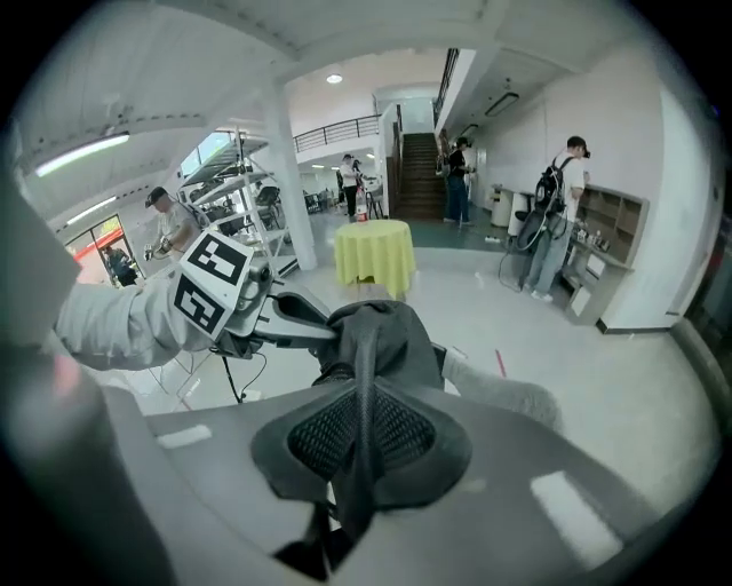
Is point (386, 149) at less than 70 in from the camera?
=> no
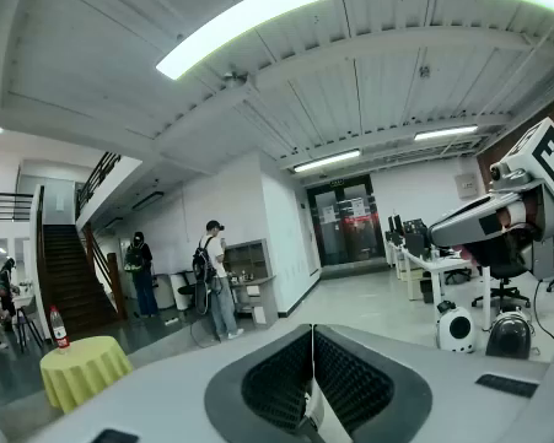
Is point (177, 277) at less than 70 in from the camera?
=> no
